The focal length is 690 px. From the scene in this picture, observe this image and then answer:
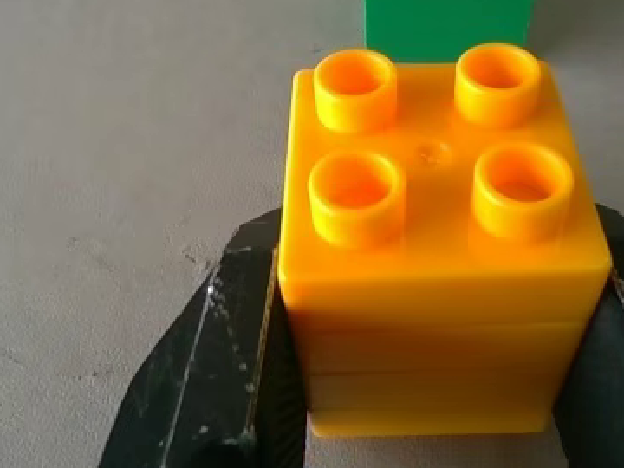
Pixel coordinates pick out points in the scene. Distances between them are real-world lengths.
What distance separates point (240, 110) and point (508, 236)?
0.083 m

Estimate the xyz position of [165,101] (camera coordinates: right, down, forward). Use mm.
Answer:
(-30, -28, 143)

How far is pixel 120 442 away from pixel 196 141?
8.1cm

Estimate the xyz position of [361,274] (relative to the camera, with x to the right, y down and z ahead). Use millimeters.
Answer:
(5, 4, 68)

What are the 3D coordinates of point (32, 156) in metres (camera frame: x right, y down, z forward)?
(-0.055, -0.015, 0.138)

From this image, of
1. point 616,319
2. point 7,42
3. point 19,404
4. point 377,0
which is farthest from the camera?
point 7,42

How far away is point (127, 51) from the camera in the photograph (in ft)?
0.504

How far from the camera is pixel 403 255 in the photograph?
0.069 meters

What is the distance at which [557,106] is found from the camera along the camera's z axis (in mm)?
80

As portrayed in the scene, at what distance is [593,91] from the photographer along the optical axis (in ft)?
0.435

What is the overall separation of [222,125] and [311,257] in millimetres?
74

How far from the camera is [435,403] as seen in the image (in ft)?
0.278

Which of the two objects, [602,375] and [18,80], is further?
[18,80]

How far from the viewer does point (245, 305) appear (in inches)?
2.77

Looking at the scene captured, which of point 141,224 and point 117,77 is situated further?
point 117,77

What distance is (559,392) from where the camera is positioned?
85mm

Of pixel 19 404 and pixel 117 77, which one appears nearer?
pixel 19 404

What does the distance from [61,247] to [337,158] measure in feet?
0.235

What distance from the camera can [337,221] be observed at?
0.067 metres

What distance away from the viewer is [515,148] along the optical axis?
0.070 metres

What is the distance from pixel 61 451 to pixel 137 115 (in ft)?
0.222

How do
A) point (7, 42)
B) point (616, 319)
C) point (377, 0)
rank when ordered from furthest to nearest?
point (7, 42), point (377, 0), point (616, 319)
